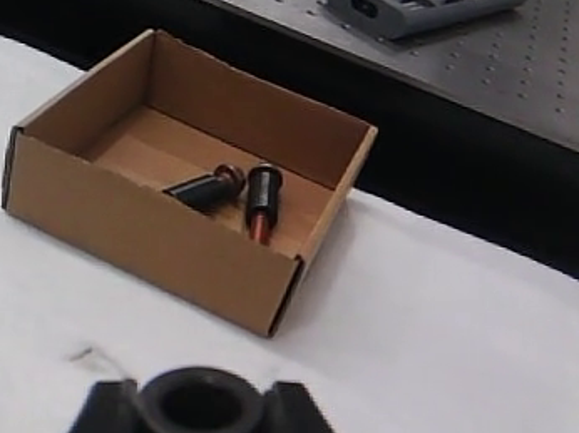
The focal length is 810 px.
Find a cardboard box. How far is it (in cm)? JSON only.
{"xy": [163, 112], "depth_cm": 52.4}
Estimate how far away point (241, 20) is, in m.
0.546
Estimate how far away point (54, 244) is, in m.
0.403
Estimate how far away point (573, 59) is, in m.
0.629
